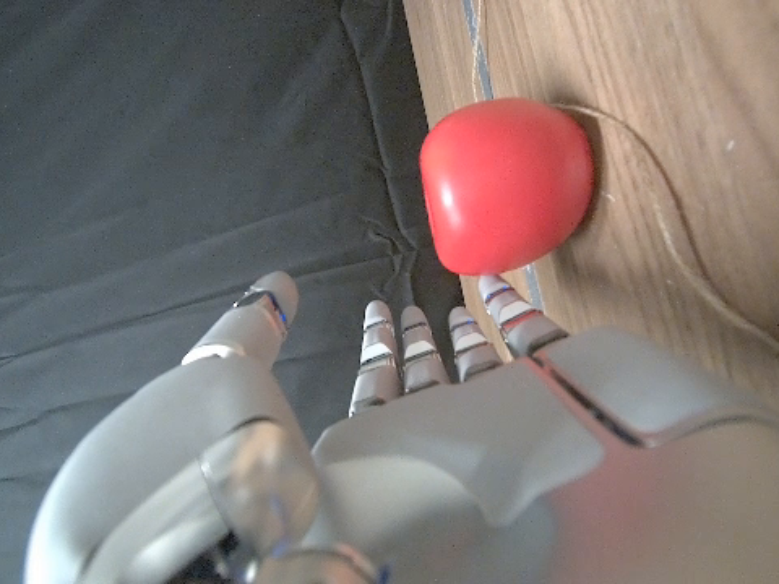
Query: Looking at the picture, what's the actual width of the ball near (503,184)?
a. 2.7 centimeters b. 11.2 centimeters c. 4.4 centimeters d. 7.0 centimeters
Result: d
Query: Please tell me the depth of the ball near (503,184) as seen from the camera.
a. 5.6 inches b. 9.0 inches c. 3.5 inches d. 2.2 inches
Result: a
